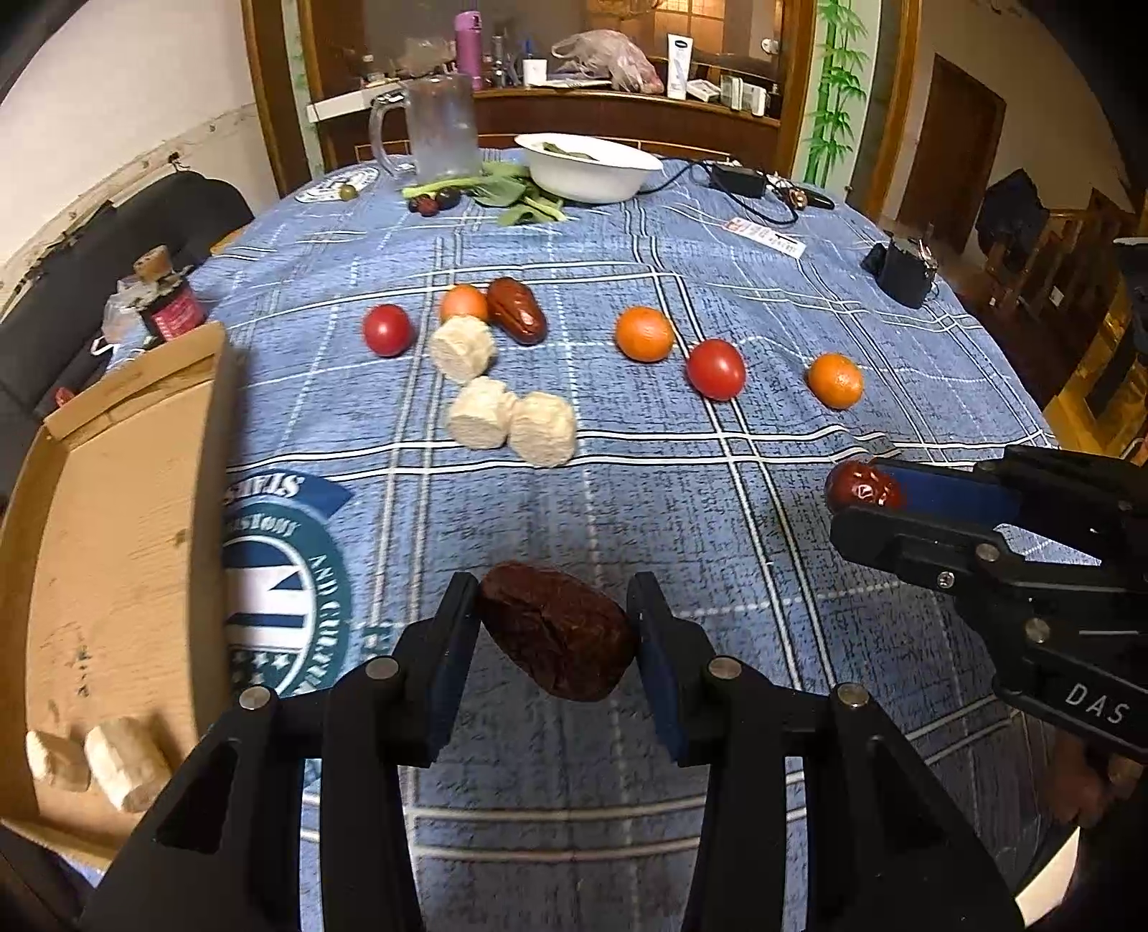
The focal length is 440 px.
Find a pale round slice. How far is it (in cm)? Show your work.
Position in the image: (544, 431)
Edges: (539, 465), (548, 393)
Size in pixels = √((548 − 539)² + (465 − 393)²) = 73 px
Real size ≈ 3.1 cm
Distance from the camera = focal length × real size / size in pixels = 440 × 3.1 / 73 = 18.7 cm
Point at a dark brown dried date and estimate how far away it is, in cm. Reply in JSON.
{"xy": [556, 626], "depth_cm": 9.9}
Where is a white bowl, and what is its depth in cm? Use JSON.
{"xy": [611, 179], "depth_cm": 34.6}
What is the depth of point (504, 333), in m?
0.25
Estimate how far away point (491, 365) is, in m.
0.24
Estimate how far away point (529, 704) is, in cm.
13.2
